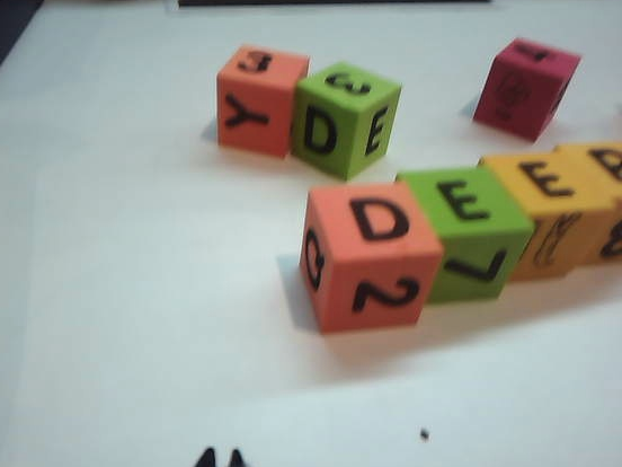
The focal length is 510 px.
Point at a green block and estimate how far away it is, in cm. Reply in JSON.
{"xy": [469, 231], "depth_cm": 23.5}
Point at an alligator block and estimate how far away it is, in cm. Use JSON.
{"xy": [556, 206], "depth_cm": 25.1}
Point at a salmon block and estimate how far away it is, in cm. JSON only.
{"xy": [367, 257], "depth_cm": 21.9}
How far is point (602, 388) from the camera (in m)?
0.237
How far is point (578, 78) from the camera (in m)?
0.478
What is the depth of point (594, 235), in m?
0.267
